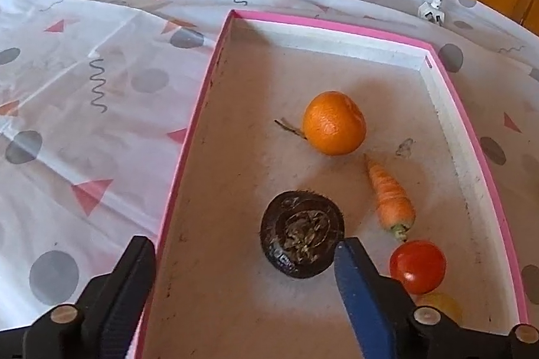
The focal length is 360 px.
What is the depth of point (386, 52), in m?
0.30
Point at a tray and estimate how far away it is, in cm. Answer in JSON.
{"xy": [251, 352], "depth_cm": 14.9}
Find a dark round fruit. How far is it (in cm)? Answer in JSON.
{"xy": [300, 227], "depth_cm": 16.9}
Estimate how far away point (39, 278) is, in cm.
16.5
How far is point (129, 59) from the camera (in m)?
0.29
